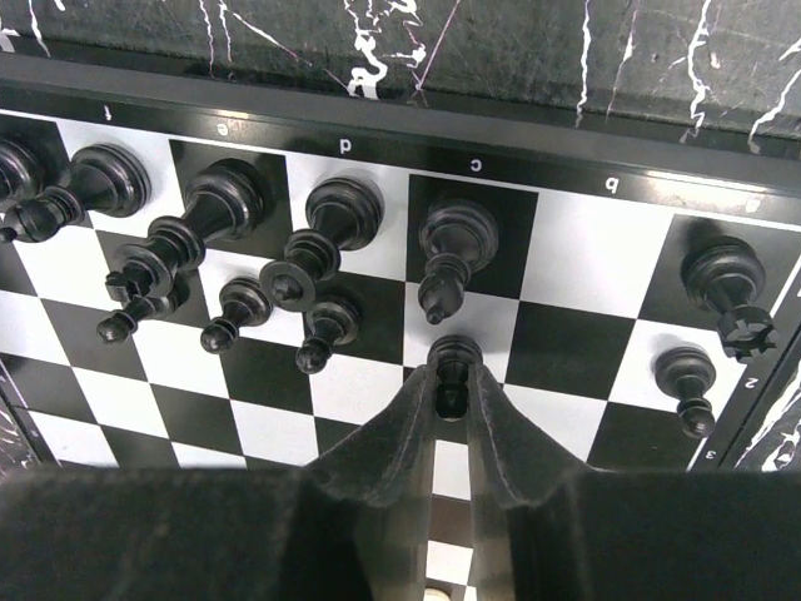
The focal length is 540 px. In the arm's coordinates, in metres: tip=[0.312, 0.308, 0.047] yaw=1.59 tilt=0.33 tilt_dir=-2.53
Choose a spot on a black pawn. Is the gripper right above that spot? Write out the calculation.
Black pawn: at (454, 358)
Going straight down, the gripper lands at: (459, 354)
Error right in the picture ≈ 0.000 m
Error up in the picture ≈ 0.003 m
Picture right, in the arm's axes = (cos(yaw), sin(yaw)) = (cos(1.59), sin(1.59)) = (-0.019, 1.000)
Picture up, in the arm's axes = (-sin(yaw), cos(yaw)) = (-1.000, -0.019)
Move = error right × picture right + error up × picture up = 0.000 × (-0.019, 1.000) + 0.003 × (-1.000, -0.019) = (-0.003, 0.000) m
Goal = tip + move = (0.312, 0.308) + (-0.003, 0.000) = (0.309, 0.308) m
Length of the move = √((-0.003)² + 0.000²) = 0.003 m
Lined up (within 0.02 m)? 0.003 < 0.02, so yes
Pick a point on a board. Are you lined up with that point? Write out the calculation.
Board: at (427, 129)
Going straight down, the gripper lands at: (459, 354)
Error right in the picture ≈ -0.008 m
Error up in the picture ≈ 0.064 m
Picture right, in the arm's axes = (cos(yaw), sin(yaw)) = (cos(1.59), sin(1.59)) = (-0.019, 1.000)
Picture up, in the arm's axes = (-sin(yaw), cos(yaw)) = (-1.000, -0.019)
Move = error right × picture right + error up × picture up = -0.008 × (-0.019, 1.000) + 0.064 × (-1.000, -0.019) = (-0.064, -0.009) m
Goal = tip + move = (0.312, 0.308) + (-0.064, -0.009) = (0.248, 0.299) m
Length of the move = √((-0.064)² + (-0.009)²) = 0.065 m
Lined up (within 0.02 m)? 0.065 ≥ 0.02, so no
